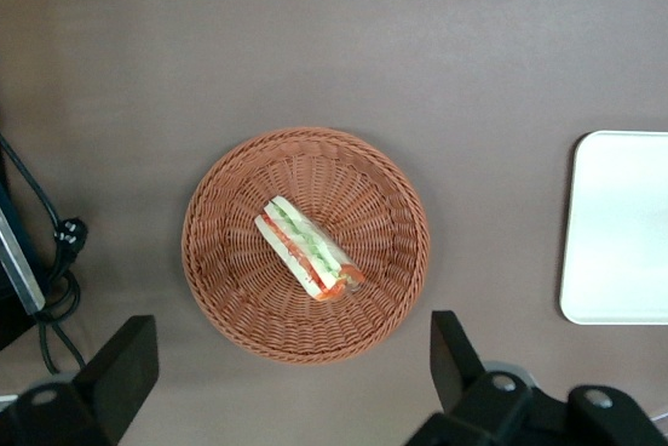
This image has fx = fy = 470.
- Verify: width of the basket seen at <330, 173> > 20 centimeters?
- Yes.
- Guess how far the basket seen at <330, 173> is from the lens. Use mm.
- Approx. 586 millimeters.
